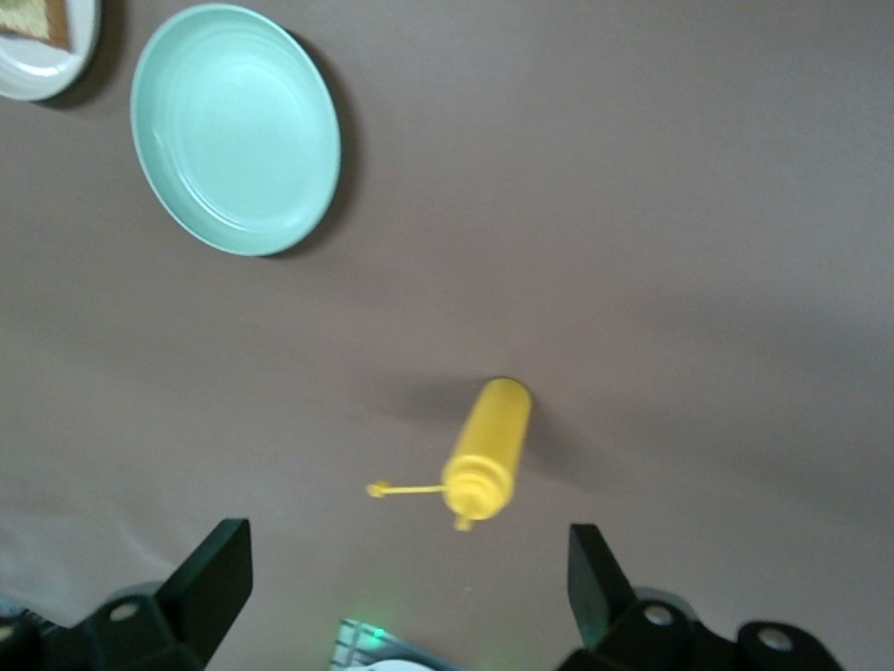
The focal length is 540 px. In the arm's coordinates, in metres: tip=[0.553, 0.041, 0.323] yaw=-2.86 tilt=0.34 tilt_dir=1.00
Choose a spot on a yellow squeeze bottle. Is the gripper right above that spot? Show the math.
Yellow squeeze bottle: at (479, 471)
Where the gripper would land: (529, 286)
Offset right in the picture ≈ -0.015 m
Offset up in the picture ≈ -0.095 m
Picture right, in the arm's axes = (cos(yaw), sin(yaw)) = (cos(-2.86), sin(-2.86)) = (-0.961, -0.278)
Picture up, in the arm's axes = (-sin(yaw), cos(yaw)) = (0.278, -0.961)
Move = offset right · picture right + offset up · picture up = -0.015 · (-0.961, -0.278) + (-0.095) · (0.278, -0.961) = (-0.012, 0.095) m
Target = tip + move = (0.553, 0.041) + (-0.012, 0.095) = (0.541, 0.136) m
Distance to move = √((-0.012)² + 0.095²) = 0.096 m
Lined up (within 0.02 m)? 0.096 ≥ 0.02, so no
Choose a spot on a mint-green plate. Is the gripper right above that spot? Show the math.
Mint-green plate: at (233, 122)
Where the gripper would land: (529, 286)
Offset right in the picture ≈ -0.262 m
Offset up in the picture ≈ 0.135 m
Picture right, in the arm's axes = (cos(yaw), sin(yaw)) = (cos(-2.86), sin(-2.86)) = (-0.961, -0.278)
Picture up, in the arm's axes = (-sin(yaw), cos(yaw)) = (0.278, -0.961)
Move = offset right · picture right + offset up · picture up = -0.262 · (-0.961, -0.278) + 0.135 · (0.278, -0.961) = (0.289, -0.057) m
Target = tip + move = (0.553, 0.041) + (0.289, -0.057) = (0.842, -0.016) m
Distance to move = √(0.289² + (-0.057)²) = 0.295 m
Lined up (within 0.02 m)? 0.295 ≥ 0.02, so no
